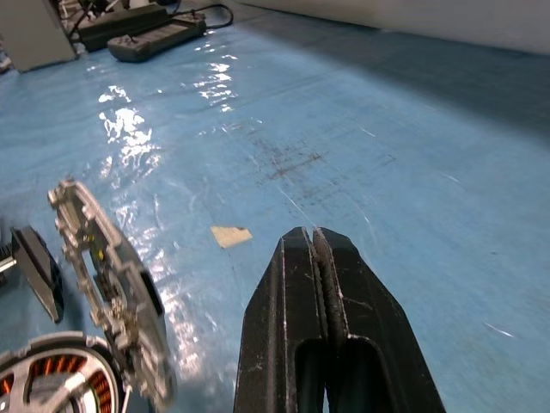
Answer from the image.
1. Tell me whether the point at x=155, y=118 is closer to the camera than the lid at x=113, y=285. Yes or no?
no
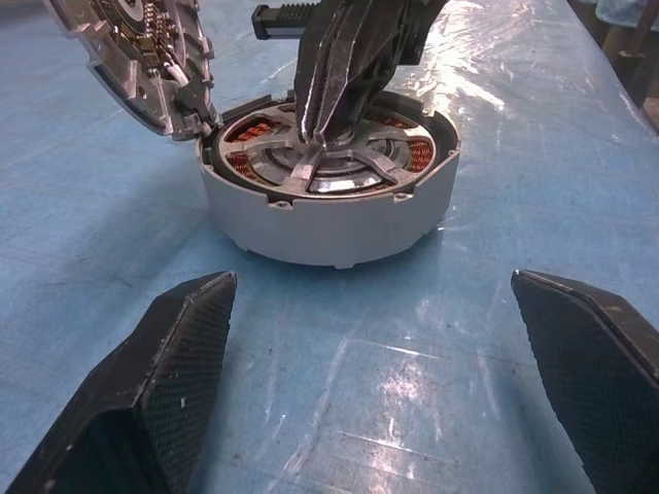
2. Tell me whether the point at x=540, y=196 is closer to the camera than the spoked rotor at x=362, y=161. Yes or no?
no
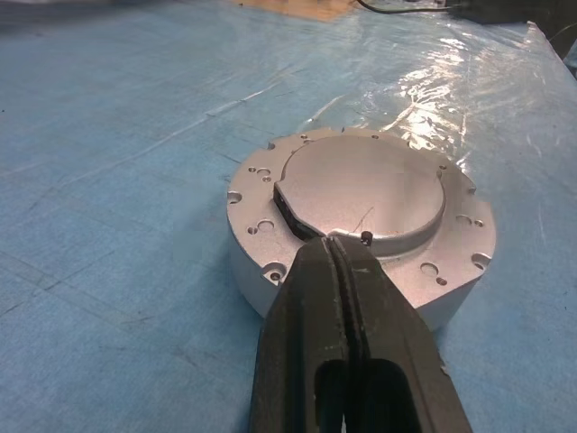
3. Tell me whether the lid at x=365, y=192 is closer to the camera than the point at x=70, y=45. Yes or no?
yes
